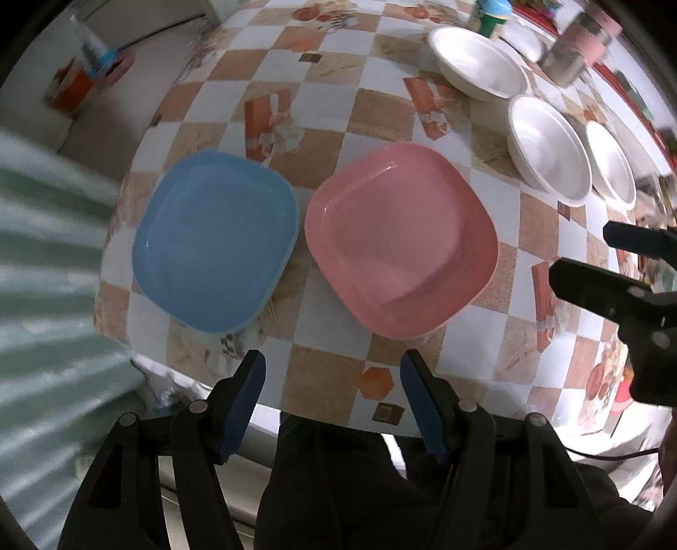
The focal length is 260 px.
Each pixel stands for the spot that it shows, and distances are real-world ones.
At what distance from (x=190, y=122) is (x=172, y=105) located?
0.053 metres

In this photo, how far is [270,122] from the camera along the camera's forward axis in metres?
0.213

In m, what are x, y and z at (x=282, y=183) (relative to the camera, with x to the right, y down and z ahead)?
(-0.038, -0.080, 0.184)

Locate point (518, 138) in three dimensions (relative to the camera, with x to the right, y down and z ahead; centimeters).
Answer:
(16.6, -13.4, 15.8)

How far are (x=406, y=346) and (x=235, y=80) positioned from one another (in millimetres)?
336

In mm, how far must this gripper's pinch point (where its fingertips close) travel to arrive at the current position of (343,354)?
80

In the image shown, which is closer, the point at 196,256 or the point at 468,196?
the point at 468,196

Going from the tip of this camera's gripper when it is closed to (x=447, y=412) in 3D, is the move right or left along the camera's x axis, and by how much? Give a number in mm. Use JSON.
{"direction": "right", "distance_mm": 37}

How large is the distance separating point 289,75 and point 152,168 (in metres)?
0.183

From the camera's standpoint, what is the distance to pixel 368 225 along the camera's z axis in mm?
208

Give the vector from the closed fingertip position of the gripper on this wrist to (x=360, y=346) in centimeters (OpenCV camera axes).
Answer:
(2.3, 1.2, 7.6)

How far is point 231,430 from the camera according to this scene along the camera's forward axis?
0.070 m

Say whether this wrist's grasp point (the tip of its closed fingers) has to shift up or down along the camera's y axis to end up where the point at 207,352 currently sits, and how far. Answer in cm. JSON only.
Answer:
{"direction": "down", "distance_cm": 2.3}

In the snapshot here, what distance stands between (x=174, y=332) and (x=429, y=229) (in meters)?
0.250

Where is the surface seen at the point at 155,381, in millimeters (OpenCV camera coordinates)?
(-662, 348, 765)

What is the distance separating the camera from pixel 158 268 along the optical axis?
19.4 centimetres

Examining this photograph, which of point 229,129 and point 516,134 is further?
point 229,129

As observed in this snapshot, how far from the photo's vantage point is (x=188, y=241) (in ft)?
0.672

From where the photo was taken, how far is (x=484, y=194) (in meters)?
0.204

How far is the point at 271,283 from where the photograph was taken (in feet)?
0.598

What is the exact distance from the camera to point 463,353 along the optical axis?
20.3 centimetres

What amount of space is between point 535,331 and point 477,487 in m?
0.232

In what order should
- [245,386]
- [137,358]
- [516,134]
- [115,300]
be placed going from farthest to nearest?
1. [137,358]
2. [115,300]
3. [516,134]
4. [245,386]

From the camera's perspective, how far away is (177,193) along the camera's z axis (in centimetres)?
19.4

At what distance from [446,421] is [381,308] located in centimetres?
14.0

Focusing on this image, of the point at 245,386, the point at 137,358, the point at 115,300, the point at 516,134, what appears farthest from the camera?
the point at 137,358

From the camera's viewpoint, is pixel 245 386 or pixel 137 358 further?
pixel 137 358
